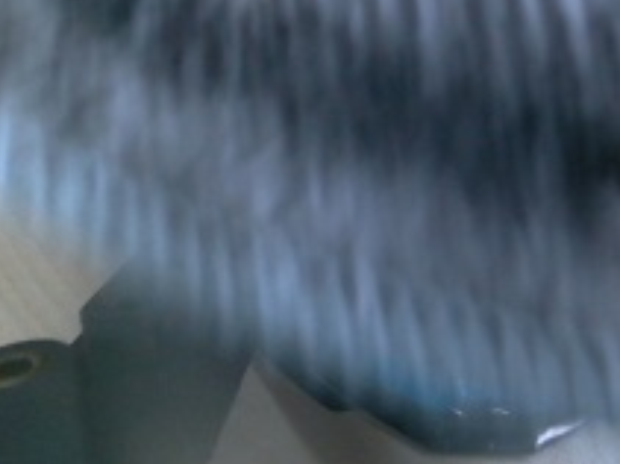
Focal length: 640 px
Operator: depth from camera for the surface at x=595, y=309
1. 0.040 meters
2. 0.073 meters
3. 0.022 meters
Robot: 2.
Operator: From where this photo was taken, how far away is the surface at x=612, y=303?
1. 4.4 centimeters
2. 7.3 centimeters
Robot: 2.
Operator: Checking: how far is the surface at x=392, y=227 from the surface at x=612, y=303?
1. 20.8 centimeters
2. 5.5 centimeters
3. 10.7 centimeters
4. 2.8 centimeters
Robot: 4.
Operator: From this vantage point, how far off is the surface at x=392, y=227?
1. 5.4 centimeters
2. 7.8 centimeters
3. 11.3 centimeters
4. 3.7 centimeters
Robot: 2.
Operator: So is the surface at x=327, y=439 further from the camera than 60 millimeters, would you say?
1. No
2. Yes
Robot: 2.
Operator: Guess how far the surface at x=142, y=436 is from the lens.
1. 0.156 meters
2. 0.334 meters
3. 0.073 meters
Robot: 3.
